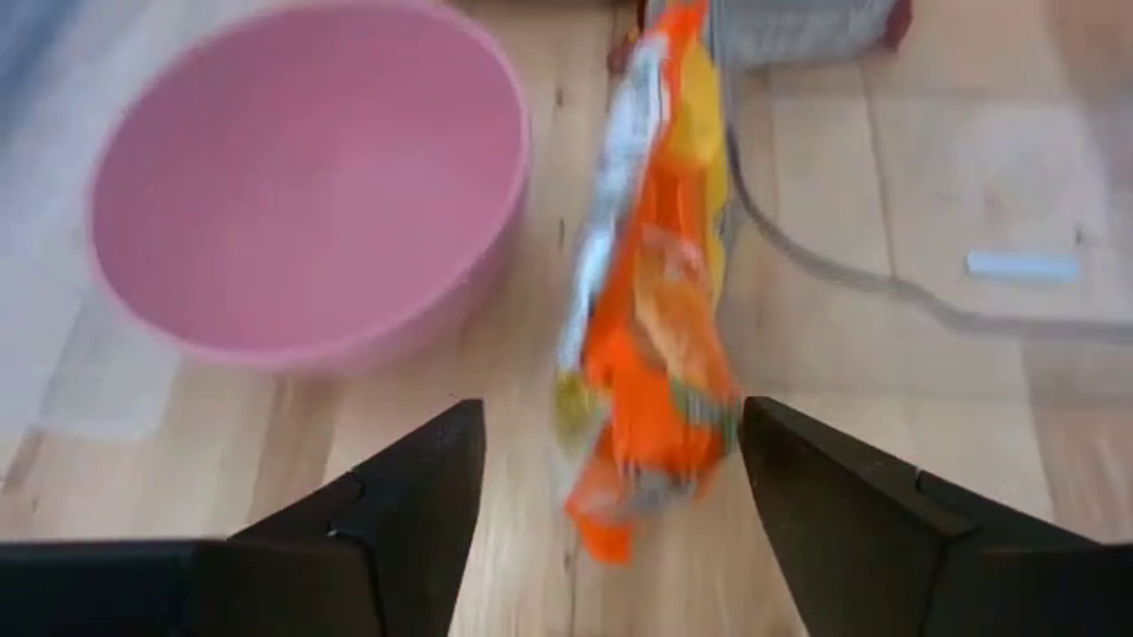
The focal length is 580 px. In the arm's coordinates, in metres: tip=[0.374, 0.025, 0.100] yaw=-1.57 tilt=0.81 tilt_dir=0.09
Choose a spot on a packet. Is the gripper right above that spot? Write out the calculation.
Packet: pixel (654, 301)
Where the gripper would land: (623, 424)
Offset right in the picture: about 0.007 m
Offset up in the picture: about 0.025 m
Picture right, in the arm's axes = (cos(yaw), sin(yaw)) = (cos(-1.57), sin(-1.57)) = (0.001, -1.000)
Picture up, in the arm's axes = (-sin(yaw), cos(yaw)) = (1.000, 0.001)
Move = offset right * picture right + offset up * picture up = 0.007 * (0.001, -1.000) + 0.025 * (1.000, 0.001) = (0.025, -0.007) m
Target = tip + move = (0.374, 0.025) + (0.025, -0.007) = (0.399, 0.018) m
Length of the move = sqrt(0.025^2 + (-0.007)^2) = 0.026 m
Lined up (within 0.02 m)? 0.026 >= 0.02, so no
